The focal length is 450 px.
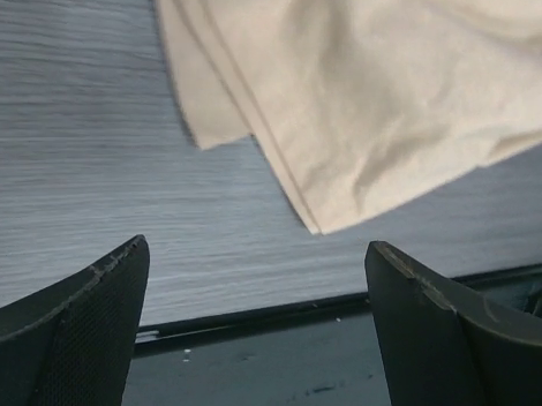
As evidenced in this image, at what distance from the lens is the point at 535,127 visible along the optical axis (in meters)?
0.251

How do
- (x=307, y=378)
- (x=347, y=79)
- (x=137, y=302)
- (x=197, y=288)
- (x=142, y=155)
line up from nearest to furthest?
(x=137, y=302) → (x=142, y=155) → (x=347, y=79) → (x=197, y=288) → (x=307, y=378)

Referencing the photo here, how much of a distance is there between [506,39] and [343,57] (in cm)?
9.3

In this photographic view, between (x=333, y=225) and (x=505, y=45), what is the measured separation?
135 millimetres

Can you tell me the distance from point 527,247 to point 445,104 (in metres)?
0.224

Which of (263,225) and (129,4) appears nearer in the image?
(129,4)

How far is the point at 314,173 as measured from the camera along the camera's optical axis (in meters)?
0.257

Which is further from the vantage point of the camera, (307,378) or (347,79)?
(307,378)

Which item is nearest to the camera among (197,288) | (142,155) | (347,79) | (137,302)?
(137,302)

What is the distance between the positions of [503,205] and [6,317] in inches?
13.80

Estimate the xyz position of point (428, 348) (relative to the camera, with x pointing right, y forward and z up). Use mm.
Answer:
(33, 96, -31)

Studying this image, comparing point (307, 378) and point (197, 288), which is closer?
point (197, 288)

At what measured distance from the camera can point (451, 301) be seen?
9.2cm

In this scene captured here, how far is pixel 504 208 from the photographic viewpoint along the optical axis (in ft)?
1.148

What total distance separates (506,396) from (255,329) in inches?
9.01

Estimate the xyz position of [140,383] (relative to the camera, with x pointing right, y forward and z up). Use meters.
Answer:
(-0.075, 0.260, -0.103)

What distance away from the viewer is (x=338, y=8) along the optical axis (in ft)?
0.688

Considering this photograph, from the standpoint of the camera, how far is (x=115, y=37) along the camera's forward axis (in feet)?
0.609

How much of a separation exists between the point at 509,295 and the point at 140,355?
0.321 metres

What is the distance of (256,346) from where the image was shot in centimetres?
29.0

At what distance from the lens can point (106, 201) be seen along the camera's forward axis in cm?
21.2

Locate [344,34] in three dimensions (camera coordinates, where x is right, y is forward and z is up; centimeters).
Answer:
(3.5, 21.6, 8.1)

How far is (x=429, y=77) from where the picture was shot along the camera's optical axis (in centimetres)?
22.2
